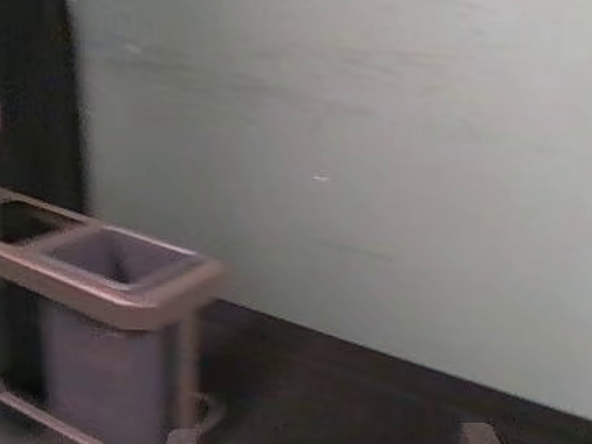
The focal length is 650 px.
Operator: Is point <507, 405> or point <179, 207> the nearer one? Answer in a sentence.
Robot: Out of point <507, 405> and point <179, 207>, closest to the camera is point <507, 405>.
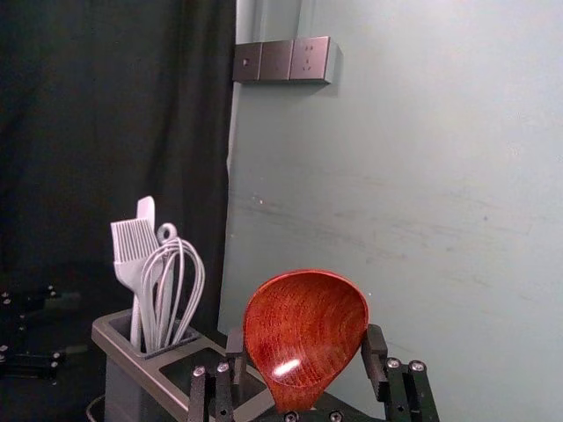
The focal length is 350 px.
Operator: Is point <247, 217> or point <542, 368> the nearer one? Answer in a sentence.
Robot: Out of point <247, 217> and point <542, 368>, closest to the camera is point <542, 368>.
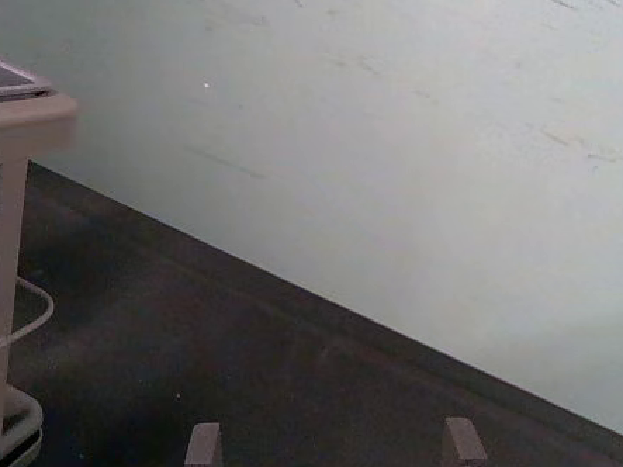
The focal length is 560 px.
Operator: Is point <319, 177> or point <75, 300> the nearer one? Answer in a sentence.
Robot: Out of point <319, 177> and point <75, 300>, closest to the camera is point <75, 300>.
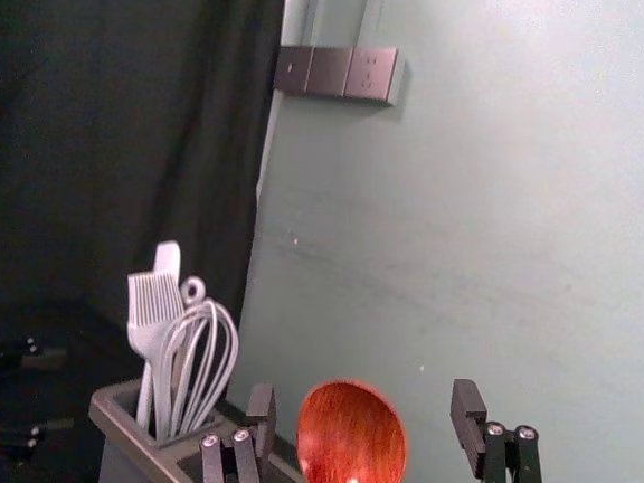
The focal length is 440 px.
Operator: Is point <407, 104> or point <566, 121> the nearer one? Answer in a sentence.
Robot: Out of point <407, 104> and point <566, 121>, closest to the camera is point <566, 121>.
